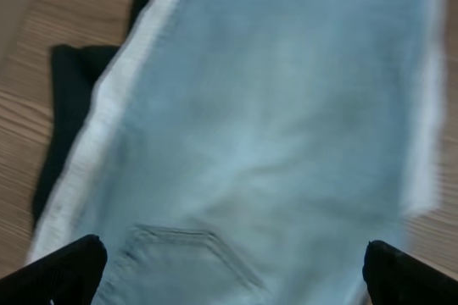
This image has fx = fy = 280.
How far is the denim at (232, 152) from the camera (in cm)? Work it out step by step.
True span ≈ 27.3 cm
Edge pixels: (105, 152), (407, 152)
Apparent span = 407 - 105 = 302 px
Depth = focal length × true span / apparent span = 280 × 27.3 / 302 = 25.3 cm
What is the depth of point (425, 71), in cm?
26.5
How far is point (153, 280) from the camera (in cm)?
23.7
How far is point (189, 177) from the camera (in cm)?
23.9
